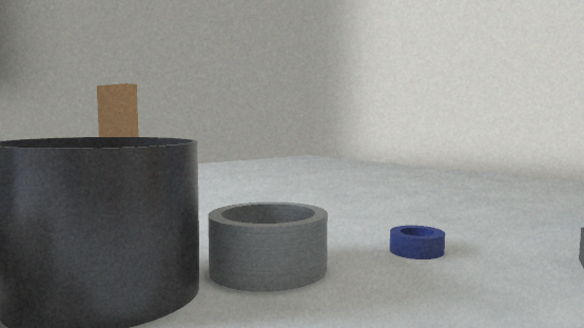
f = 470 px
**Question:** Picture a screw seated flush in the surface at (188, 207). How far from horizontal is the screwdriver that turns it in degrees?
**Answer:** 0°.

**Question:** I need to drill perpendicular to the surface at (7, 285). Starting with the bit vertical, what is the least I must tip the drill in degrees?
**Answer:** 89°.

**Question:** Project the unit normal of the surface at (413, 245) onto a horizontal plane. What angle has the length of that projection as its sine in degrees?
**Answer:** 90°.

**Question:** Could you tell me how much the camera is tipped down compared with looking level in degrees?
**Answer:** 6°.

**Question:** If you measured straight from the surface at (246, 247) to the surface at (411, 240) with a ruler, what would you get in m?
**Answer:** 0.16 meters.

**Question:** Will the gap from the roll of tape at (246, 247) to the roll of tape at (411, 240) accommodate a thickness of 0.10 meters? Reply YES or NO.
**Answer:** NO.

